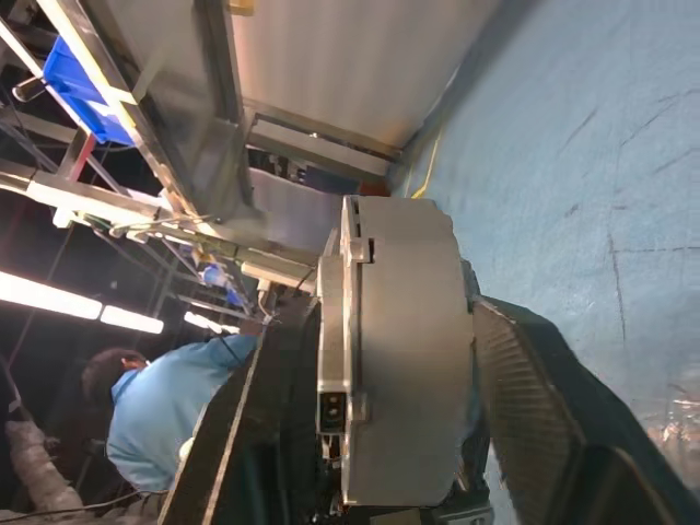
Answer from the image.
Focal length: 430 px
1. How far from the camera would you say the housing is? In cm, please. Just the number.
9.1
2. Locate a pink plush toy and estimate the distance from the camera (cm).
not found
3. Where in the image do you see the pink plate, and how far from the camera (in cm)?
not in frame
